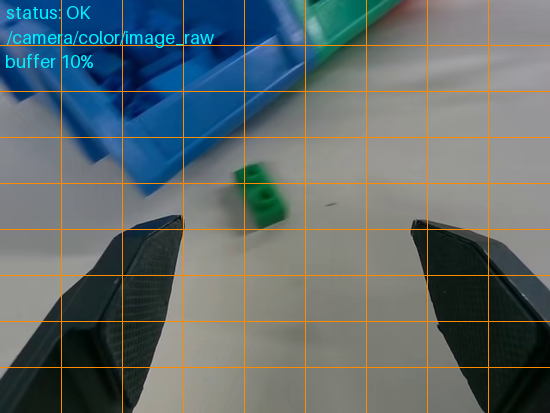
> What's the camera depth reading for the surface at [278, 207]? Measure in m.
approximately 0.171 metres
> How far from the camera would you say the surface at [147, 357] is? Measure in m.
approximately 0.073 metres
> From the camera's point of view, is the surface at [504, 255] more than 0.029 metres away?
yes
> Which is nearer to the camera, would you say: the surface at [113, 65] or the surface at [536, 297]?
the surface at [536, 297]
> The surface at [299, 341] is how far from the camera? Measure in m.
approximately 0.126 metres
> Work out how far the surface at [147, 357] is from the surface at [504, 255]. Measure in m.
approximately 0.080 metres
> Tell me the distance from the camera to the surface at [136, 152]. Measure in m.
approximately 0.156 metres
